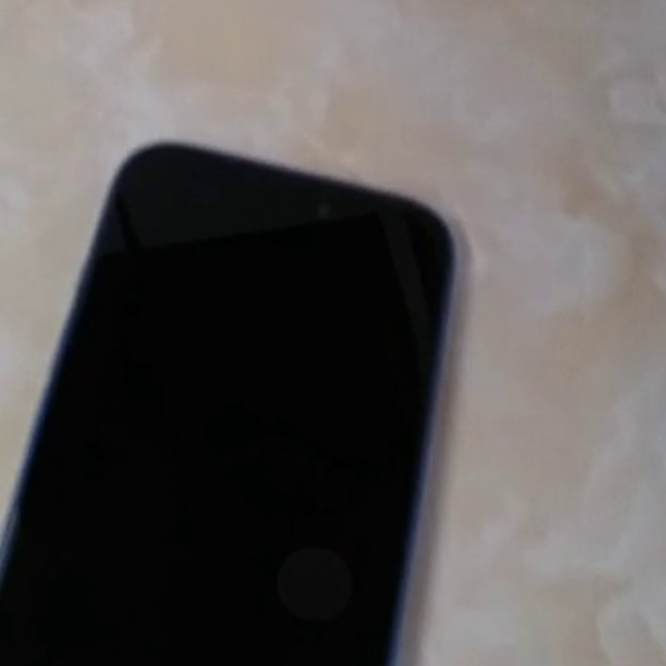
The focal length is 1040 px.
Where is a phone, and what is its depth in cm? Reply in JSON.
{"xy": [205, 550], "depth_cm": 18.1}
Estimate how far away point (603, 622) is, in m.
0.189
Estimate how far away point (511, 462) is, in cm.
20.1
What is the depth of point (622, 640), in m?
0.187
